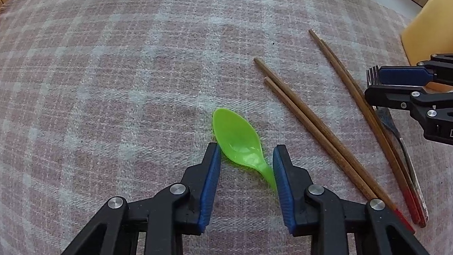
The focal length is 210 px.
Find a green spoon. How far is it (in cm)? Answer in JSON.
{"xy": [237, 137], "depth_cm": 12.9}
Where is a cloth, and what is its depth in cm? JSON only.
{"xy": [102, 73], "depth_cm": 13.2}
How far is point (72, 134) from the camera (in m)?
0.11
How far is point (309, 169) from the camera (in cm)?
13.2
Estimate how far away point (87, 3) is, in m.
0.16
